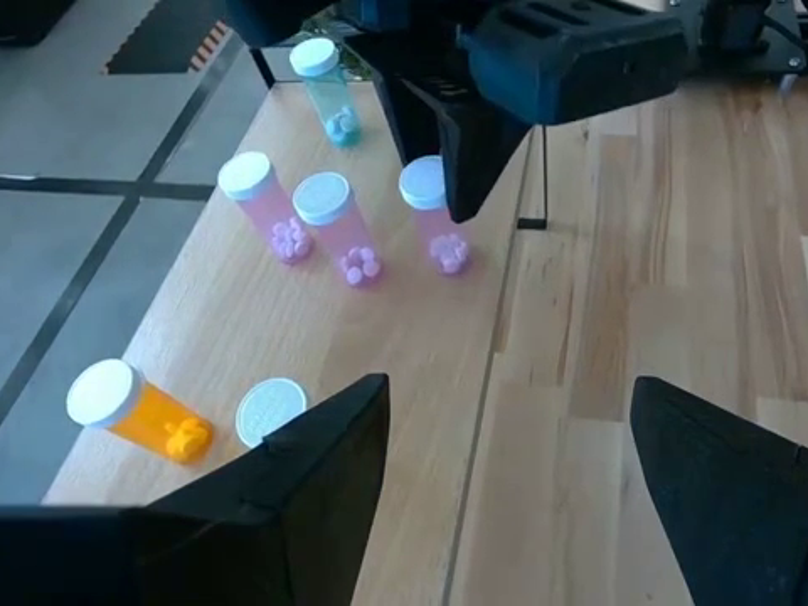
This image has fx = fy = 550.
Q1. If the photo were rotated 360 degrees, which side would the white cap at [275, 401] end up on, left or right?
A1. left

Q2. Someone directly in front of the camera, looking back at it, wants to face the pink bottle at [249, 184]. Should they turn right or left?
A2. right

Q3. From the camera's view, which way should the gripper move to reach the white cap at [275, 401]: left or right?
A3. left

